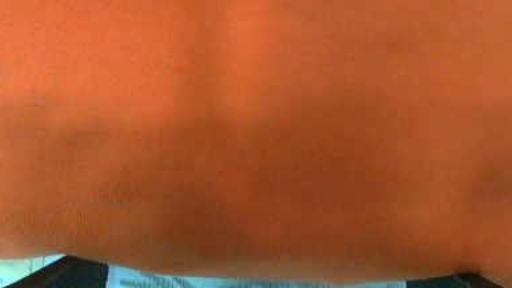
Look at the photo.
What's the fingertip-to-target distance if the target is the orange cloth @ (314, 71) in cm?

6

